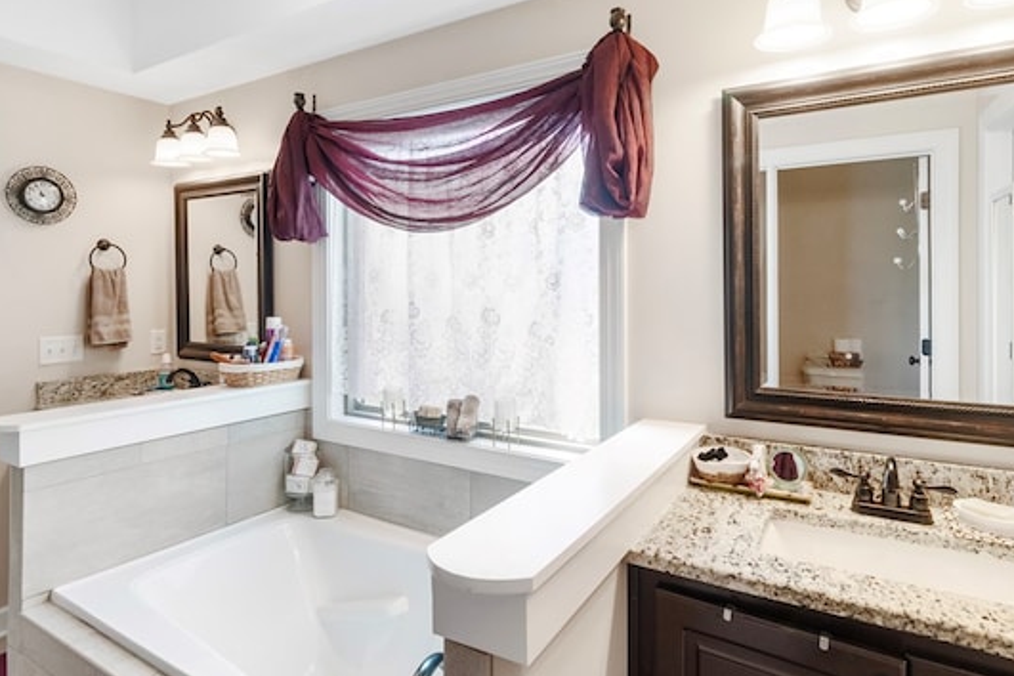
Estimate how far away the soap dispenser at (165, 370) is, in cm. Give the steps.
Endpoints: (164, 351), (164, 389)
Physical span ≈ 19.0 cm
Apparent span = 389 - 351 = 38 px
Focal length ≈ 580 px
Distance = focal length · physical span / apparent span = 580 · 19.0 / 38 = 290.0 cm
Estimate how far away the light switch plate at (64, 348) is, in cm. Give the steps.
Endpoints: (38, 350), (84, 347)
Physical span ≈ 21.1 cm
Apparent span = √((84 - 38)² + (350 - 347)²) = 46 px
Distance = focal length · physical span / apparent span = 580 · 21.1 / 46 = 266.0 cm
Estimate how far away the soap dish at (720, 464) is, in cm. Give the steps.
Endpoints: (690, 461), (750, 466)
Physical span ≈ 16.1 cm
Apparent span = √((750 - 690)² + (466 - 461)²) = 60 px
Distance = focal length · physical span / apparent span = 580 · 16.1 / 60 = 155.6 cm
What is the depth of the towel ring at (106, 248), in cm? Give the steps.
Endpoints: (88, 254), (127, 254)
Physical span ≈ 19.1 cm
Apparent span = 127 - 88 = 39 px
Distance = focal length · physical span / apparent span = 580 · 19.1 / 39 = 284.1 cm
